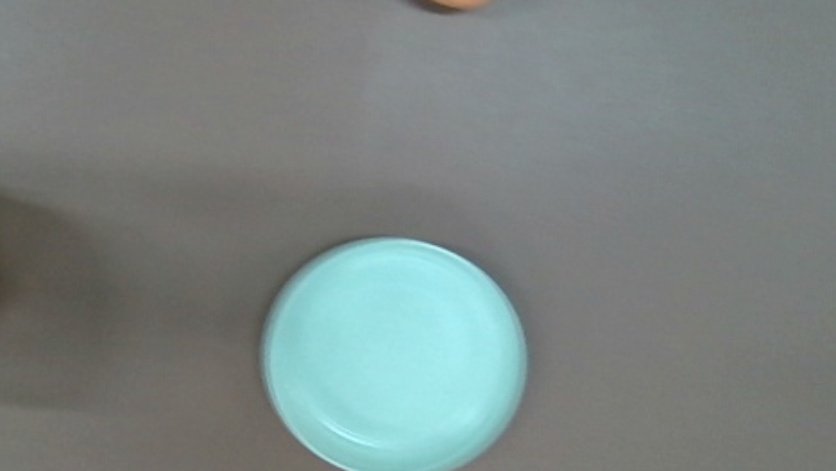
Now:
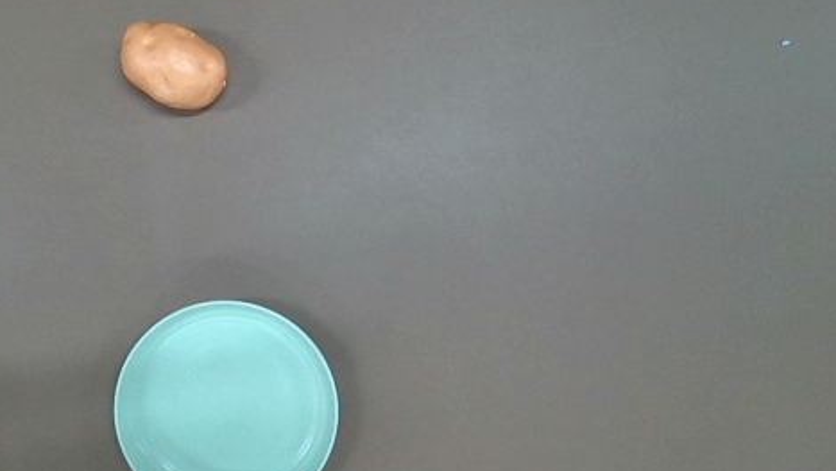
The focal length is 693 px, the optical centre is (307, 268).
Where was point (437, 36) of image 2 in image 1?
out of view
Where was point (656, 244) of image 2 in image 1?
out of view
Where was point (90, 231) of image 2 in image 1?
[286, 122]
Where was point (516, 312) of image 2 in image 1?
[740, 335]
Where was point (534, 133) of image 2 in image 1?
out of view
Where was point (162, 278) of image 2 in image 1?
[354, 196]
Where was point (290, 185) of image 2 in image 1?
[533, 126]
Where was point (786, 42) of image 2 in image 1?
out of view
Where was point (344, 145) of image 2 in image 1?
[611, 96]
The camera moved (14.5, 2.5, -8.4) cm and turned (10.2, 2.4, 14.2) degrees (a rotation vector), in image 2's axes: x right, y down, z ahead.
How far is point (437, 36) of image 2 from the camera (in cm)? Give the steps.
In image 1: out of view, so can't triangulate
Estimated depth ≈ 61.8 cm
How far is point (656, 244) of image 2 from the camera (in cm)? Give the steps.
In image 1: out of view, so can't triangulate
Estimated depth ≈ 62.5 cm
